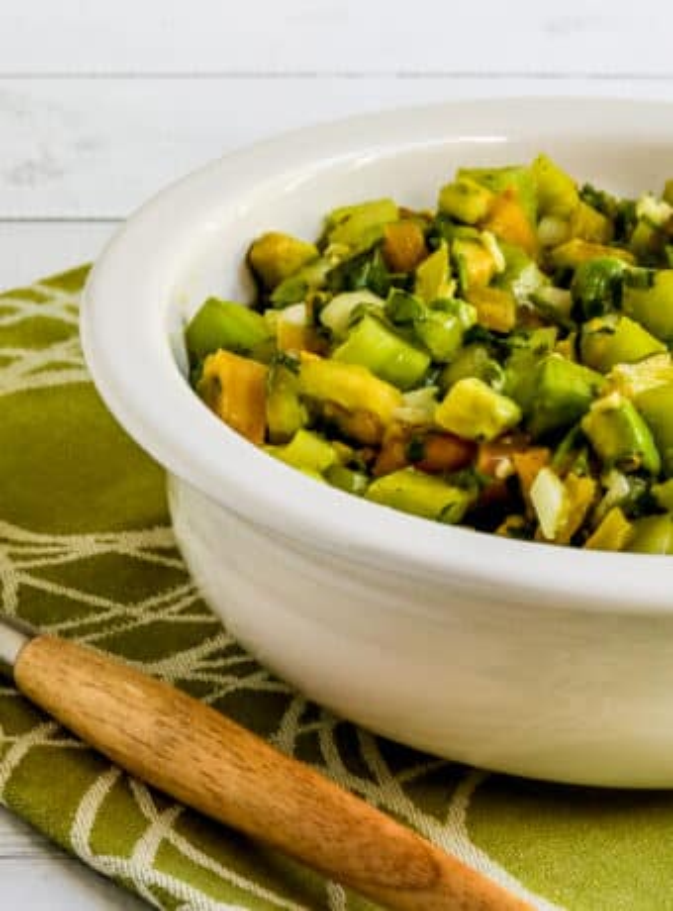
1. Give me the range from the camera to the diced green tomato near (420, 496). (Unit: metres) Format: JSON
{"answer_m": 0.584}
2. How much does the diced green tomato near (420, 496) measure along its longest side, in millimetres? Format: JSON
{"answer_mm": 20}
